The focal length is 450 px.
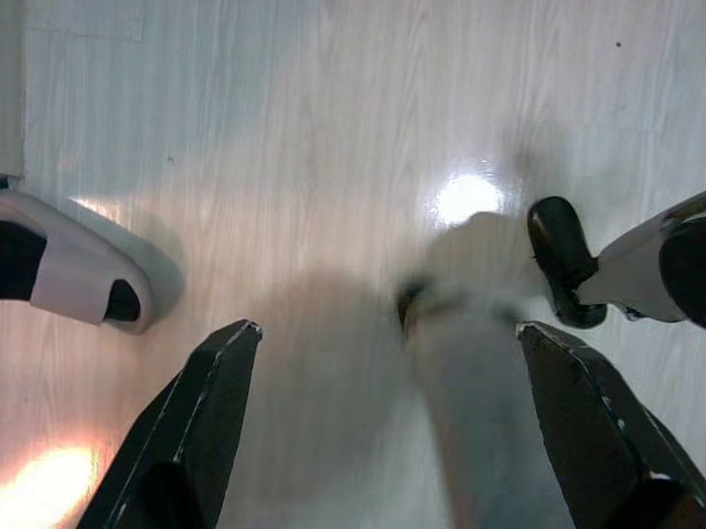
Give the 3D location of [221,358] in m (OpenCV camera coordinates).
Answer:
(-0.026, 0.018, 0.085)

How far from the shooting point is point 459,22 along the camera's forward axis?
1.944ft

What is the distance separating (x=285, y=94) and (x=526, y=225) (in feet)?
1.232

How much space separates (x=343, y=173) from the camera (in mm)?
610

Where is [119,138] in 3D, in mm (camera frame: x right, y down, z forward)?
(-326, -172, 615)

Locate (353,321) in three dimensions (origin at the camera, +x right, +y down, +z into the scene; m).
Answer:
(-0.005, 0.081, 0.626)

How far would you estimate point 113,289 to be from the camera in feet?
1.743

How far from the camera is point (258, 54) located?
1.972 feet

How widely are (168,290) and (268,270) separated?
14.2 centimetres

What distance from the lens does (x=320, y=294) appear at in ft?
2.041

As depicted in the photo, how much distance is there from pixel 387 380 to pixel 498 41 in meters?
0.483

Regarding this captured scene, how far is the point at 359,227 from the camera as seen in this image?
614 mm

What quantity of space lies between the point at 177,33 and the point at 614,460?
2.271 ft

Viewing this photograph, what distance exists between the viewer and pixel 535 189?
0.610m

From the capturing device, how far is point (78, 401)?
0.646m

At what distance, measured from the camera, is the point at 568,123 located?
0.605m

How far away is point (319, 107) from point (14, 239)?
39.6 centimetres

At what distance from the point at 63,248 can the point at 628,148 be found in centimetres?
72.7
